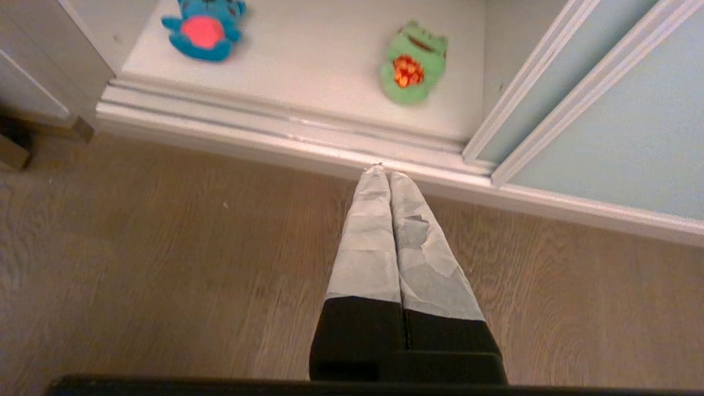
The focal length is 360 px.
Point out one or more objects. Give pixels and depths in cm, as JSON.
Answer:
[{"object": "bottom door track", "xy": [275, 132], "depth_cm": 72.5}]

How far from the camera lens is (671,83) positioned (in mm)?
417

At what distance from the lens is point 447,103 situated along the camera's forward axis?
775 millimetres

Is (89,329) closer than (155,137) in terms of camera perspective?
Yes

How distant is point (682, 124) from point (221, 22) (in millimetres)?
808

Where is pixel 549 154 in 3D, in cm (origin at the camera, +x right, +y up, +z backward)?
(32.4, 7.6, -58.5)

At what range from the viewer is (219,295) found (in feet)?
2.202

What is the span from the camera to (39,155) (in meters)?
0.741

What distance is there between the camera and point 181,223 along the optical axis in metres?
0.715

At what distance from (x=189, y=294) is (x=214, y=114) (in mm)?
361

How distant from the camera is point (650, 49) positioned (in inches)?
14.82

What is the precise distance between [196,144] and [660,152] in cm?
84.1

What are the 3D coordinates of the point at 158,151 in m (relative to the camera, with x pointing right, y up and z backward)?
(-0.428, 0.106, -0.768)

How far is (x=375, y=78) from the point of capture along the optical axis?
78.1 cm

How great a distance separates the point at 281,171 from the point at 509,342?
580mm

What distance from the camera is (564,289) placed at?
73.4 centimetres
